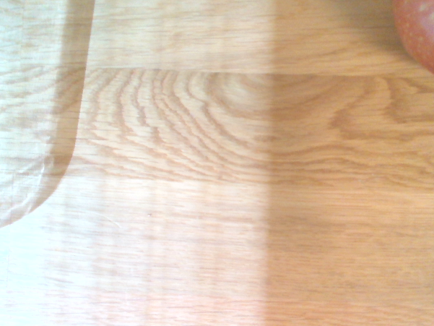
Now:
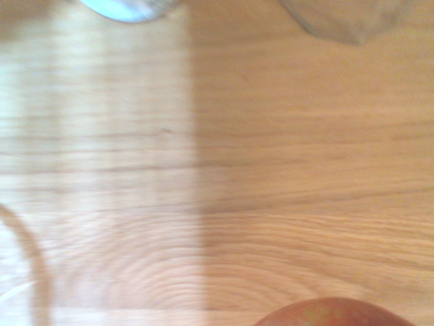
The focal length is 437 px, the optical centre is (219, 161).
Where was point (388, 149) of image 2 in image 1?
out of view
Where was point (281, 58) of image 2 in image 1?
out of view
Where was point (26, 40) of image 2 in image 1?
out of view
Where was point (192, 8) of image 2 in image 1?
out of view
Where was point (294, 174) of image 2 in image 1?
out of view
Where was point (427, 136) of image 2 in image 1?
out of view
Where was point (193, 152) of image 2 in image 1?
out of view
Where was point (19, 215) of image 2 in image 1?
out of view
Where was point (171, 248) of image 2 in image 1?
out of view
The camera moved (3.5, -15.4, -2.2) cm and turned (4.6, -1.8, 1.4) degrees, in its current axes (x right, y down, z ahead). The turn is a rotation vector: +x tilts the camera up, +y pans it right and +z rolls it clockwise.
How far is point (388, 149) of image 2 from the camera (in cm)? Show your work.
Match in image 1: out of view, so can't triangulate
Depth by eye ≈ 26.8 cm
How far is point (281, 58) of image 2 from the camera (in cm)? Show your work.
Match in image 1: out of view, so can't triangulate
Depth by eye ≈ 27.2 cm
